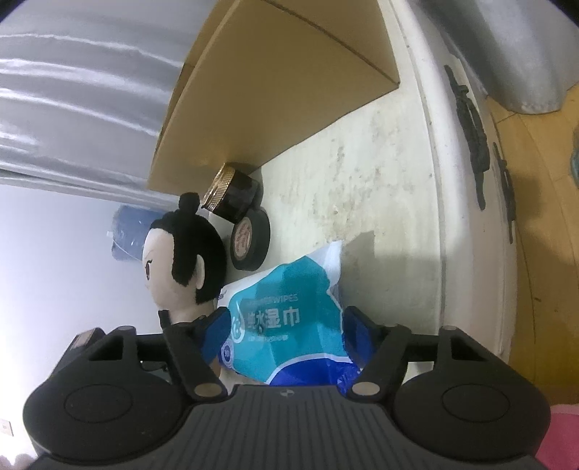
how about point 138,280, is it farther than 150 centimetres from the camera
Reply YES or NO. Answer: NO
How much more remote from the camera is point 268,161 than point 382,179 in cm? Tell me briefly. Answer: Around 12.4 centimetres deeper.
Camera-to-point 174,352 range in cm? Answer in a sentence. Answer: It's about 7.0 centimetres away.
